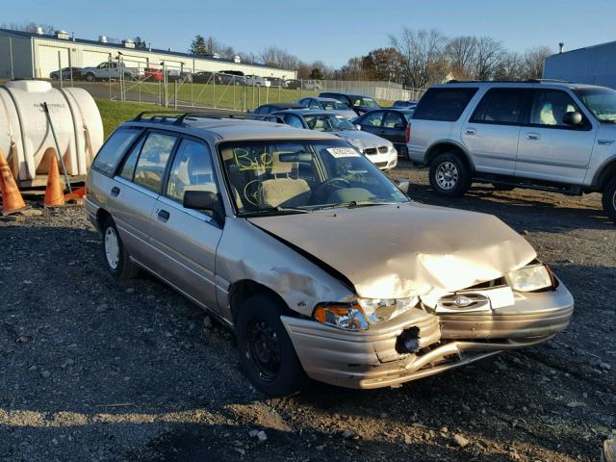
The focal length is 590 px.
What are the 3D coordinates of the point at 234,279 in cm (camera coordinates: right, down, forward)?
(-49, 32, 390)

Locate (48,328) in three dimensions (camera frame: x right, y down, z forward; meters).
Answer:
(-2.13, 0.80, 4.87)

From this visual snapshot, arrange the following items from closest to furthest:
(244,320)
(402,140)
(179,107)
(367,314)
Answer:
1. (367,314)
2. (244,320)
3. (402,140)
4. (179,107)

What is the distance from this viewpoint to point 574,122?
9.20m

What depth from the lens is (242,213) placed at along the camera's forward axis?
416cm

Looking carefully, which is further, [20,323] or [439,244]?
[20,323]

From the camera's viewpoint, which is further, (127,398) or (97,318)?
(97,318)

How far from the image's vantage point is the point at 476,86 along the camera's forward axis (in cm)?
1084

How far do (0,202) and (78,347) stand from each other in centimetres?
630

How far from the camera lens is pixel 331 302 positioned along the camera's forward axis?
3.25m

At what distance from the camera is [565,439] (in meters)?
3.38

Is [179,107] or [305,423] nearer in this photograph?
[305,423]

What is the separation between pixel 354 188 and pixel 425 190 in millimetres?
7856

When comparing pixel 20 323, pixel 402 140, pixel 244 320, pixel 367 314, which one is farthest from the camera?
pixel 402 140

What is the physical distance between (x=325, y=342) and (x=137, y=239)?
272cm

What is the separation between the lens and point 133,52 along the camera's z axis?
65312 mm

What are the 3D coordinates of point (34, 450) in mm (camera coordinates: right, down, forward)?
(-1498, 1203, 3238)

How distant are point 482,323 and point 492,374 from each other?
0.82m

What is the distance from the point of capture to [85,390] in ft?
12.8

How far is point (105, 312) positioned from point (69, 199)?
522cm

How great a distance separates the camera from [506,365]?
4.27 metres

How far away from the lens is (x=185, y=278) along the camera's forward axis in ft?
15.1

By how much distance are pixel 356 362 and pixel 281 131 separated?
2.50 metres
